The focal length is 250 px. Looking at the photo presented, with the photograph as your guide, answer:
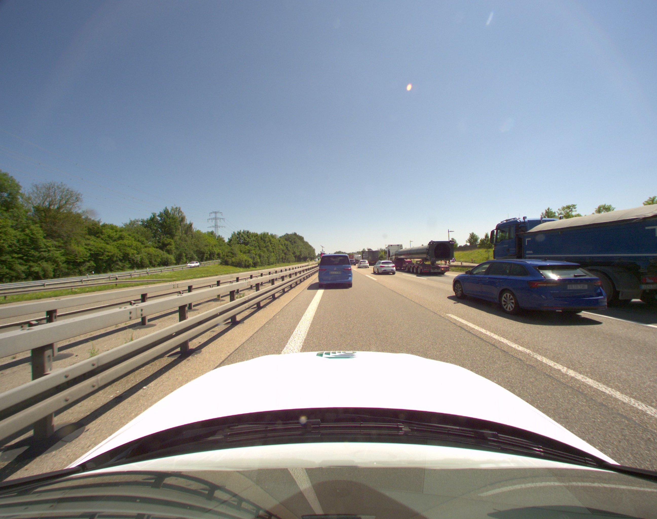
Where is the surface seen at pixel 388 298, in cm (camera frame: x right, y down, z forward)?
(214, 153, 944)

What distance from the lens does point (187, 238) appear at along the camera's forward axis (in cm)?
7503

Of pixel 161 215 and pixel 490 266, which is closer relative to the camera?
pixel 490 266

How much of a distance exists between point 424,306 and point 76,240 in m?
53.9

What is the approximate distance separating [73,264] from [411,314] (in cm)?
5304

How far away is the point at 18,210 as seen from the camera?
102ft

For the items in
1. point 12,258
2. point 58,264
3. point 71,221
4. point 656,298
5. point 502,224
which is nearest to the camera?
point 656,298

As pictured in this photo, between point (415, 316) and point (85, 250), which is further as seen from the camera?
point (85, 250)

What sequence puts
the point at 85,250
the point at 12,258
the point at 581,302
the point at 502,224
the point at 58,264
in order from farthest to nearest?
the point at 85,250
the point at 58,264
the point at 12,258
the point at 502,224
the point at 581,302

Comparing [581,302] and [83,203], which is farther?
[83,203]

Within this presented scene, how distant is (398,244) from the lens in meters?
40.3

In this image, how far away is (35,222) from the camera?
3468 cm

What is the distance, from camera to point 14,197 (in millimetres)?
31149

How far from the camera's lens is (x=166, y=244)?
66.4 m

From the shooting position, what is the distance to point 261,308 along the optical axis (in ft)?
26.2

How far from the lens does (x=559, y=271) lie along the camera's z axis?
5658 mm

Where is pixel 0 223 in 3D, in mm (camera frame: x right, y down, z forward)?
(-39083, -3977, 28906)

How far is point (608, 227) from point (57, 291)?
1423 inches

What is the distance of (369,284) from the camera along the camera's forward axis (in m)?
15.0

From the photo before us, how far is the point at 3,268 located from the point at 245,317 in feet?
138

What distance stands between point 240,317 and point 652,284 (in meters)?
11.2

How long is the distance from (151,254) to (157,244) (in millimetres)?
8317

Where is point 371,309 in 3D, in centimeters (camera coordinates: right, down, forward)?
(117, 153, 740)
